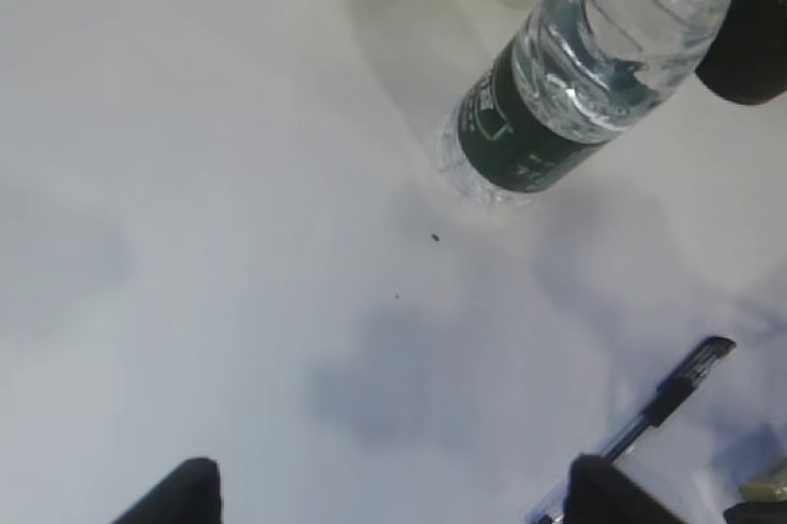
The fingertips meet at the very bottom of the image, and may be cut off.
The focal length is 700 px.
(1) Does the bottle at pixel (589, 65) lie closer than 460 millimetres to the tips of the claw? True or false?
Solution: True.
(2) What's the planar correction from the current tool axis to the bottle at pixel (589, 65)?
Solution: Right by 69 millimetres / up by 67 millimetres.
